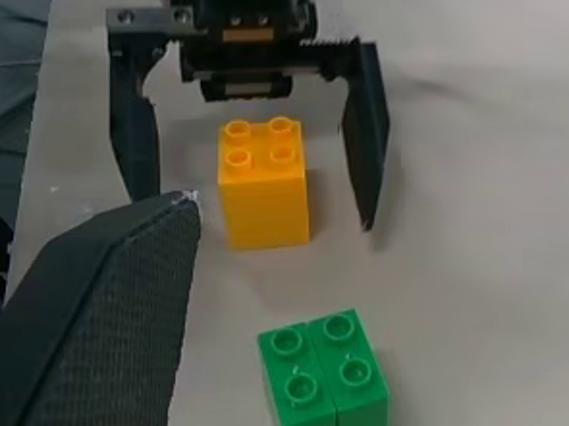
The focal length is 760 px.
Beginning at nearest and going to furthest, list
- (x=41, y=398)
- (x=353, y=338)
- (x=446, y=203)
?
(x=41, y=398)
(x=353, y=338)
(x=446, y=203)

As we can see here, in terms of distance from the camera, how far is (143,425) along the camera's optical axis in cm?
8.3

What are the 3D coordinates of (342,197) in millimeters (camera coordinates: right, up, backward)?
(24, 7, -304)

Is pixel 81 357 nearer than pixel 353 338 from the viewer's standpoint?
Yes

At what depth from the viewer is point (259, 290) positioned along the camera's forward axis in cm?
27.8

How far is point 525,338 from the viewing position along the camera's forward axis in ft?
0.823

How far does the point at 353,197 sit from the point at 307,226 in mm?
30

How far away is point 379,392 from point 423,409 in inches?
1.48

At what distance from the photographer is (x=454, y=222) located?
11.40 inches

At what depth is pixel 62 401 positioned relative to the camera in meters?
0.067

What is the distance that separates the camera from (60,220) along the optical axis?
311 mm

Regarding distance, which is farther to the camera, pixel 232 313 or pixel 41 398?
pixel 232 313

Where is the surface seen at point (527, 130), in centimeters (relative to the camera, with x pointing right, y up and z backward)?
(10.6, 3.6, -32.0)

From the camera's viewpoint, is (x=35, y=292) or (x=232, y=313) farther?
(x=232, y=313)

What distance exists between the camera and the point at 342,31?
376mm

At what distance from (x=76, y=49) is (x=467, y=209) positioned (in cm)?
21.4

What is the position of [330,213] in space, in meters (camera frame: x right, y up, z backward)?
(0.019, 0.000, -0.300)

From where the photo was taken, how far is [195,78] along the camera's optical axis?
302 millimetres

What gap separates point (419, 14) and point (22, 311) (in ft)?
1.131

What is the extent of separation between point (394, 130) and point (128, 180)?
0.117 m

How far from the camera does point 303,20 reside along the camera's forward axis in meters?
0.270

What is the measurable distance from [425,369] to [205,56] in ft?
0.465

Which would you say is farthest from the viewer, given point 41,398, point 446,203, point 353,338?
point 446,203
